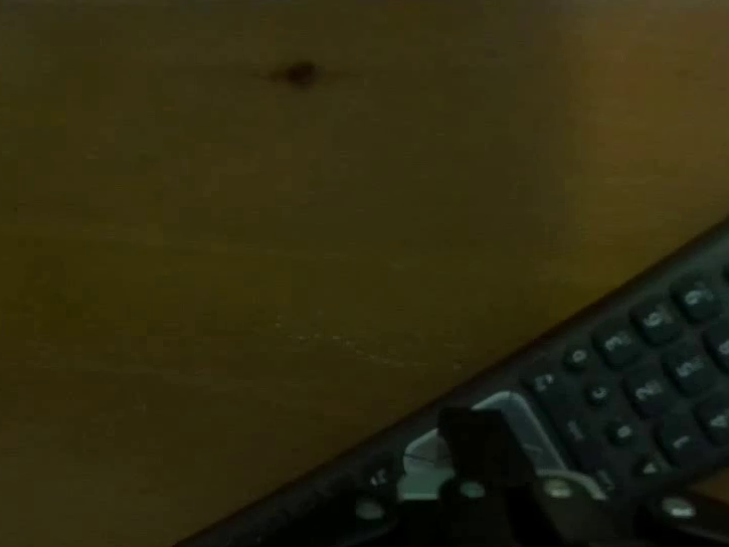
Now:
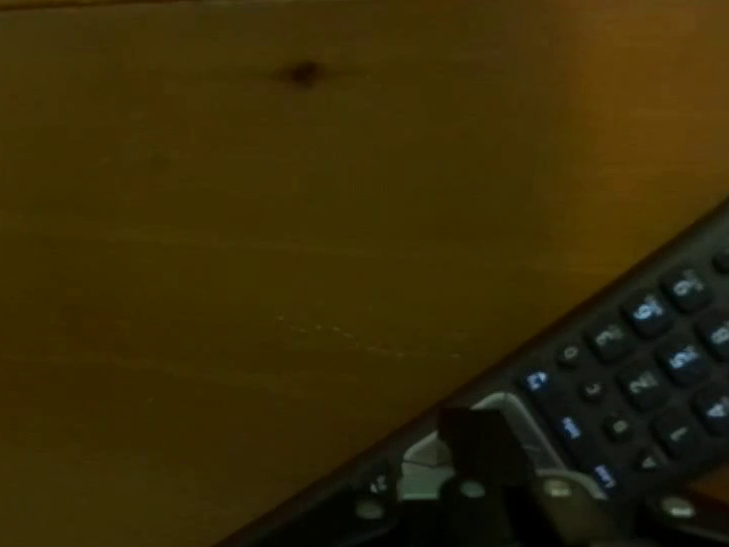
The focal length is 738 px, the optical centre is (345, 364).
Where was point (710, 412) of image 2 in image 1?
[712, 422]
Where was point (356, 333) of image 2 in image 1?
[356, 339]
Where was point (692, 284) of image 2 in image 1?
[702, 294]
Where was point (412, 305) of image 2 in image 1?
[413, 311]
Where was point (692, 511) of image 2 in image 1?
on the gripper
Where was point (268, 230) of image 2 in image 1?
[265, 234]
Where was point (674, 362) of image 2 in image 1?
[680, 371]
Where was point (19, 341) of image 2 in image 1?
[1, 344]
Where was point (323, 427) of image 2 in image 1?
[322, 434]
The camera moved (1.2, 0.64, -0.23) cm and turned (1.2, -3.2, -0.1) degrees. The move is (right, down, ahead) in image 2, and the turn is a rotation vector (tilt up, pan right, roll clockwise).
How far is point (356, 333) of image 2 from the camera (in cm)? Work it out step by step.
Same point in image 1: (356, 339)
Lens distortion: small
With the camera's turn undone = (356, 339) rotated by (-1.2, 3.2, 0.1) degrees = (397, 354)
Shift in x = 397 - 356 = 41 px
Pixels from centre = 397 - 345 = 52 px
Depth = (focal length · move right - pixels from centre · move ahead) / shift = (738 · 1.2 - 52 · (-0.23)) / 41 = (885.6 - (-11.96)) / 41 = 897.56 / 41 = 21.9 cm
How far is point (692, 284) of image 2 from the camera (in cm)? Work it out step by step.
Same point in image 1: (702, 294)
Lens distortion: small
With the camera's turn undone = (702, 294) rotated by (-1.2, 3.2, 0.1) degrees = (754, 308)
Shift in x = 754 - 692 = 62 px
Pixels from centre = 754 - 345 = 409 px
Depth = (focal length · move right - pixels from centre · move ahead) / shift = (738 · 1.2 - 409 · (-0.23)) / 62 = (885.6 - (-94.07)) / 62 = 979.67 / 62 = 15.8 cm
